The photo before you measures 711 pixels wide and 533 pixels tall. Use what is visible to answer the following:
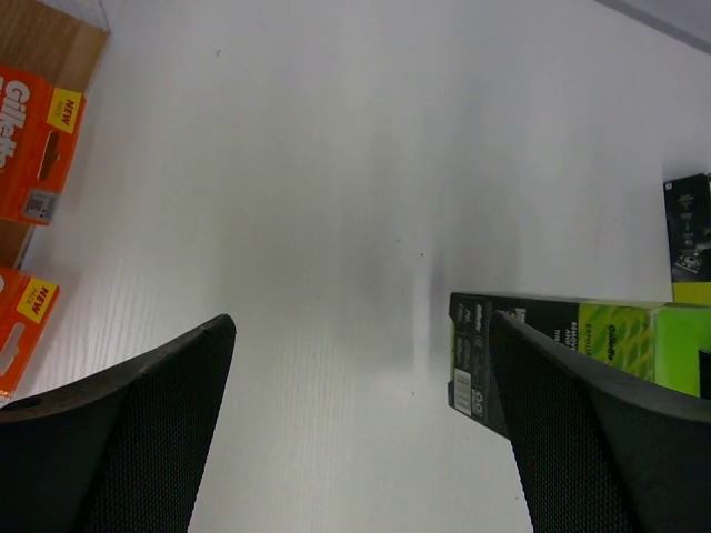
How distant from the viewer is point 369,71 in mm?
425

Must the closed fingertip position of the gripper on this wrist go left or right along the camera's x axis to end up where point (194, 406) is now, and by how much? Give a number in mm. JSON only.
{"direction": "left", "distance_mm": 43}

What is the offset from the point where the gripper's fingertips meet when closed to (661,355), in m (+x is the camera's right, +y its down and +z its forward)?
(0.136, 0.021, 0.044)

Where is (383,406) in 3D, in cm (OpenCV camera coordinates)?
(2.1, 13.3, 41.6)

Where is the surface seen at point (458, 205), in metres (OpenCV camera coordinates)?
(0.101, -0.066, 0.457)

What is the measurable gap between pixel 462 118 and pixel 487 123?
32 mm

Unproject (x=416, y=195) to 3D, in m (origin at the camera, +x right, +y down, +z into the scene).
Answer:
(0.054, -0.073, 0.439)

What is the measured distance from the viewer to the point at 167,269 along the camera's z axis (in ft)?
1.149

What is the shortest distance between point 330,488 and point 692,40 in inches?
30.60

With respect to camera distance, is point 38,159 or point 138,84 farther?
point 138,84

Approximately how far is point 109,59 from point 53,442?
0.370m

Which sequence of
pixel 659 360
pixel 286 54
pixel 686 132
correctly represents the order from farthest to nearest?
pixel 686 132 → pixel 286 54 → pixel 659 360

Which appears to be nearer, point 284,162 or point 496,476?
point 284,162

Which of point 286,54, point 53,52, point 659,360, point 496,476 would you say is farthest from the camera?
point 496,476

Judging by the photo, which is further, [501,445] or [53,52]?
[501,445]

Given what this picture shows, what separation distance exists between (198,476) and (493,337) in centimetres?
9.8

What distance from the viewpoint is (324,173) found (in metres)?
0.403

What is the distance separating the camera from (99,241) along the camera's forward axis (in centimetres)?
33.3

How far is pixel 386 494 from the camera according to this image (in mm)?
413

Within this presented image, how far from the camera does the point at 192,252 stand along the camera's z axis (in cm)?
35.8

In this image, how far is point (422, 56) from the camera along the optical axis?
449 mm

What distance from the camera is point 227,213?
36.9cm

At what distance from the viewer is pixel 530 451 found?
11.1 centimetres

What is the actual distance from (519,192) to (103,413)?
482mm

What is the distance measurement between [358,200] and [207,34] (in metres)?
0.192

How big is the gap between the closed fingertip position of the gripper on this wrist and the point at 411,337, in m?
0.289

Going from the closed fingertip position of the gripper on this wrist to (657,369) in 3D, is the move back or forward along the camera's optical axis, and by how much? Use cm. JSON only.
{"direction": "forward", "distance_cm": 4.4}
